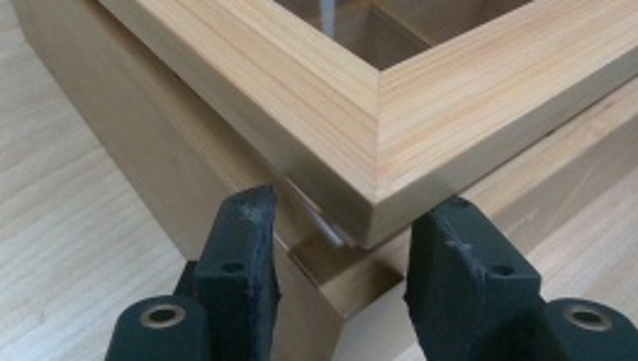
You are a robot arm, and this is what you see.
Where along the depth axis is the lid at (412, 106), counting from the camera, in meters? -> I'd say 0.092 meters.
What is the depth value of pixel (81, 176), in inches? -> 8.2 inches, roughly.
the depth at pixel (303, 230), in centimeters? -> 9.9 centimeters, roughly.
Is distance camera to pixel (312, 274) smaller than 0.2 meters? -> yes
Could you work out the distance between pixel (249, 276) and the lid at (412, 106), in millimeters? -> Somewhere around 42 millimeters.
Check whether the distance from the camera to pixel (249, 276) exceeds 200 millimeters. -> no
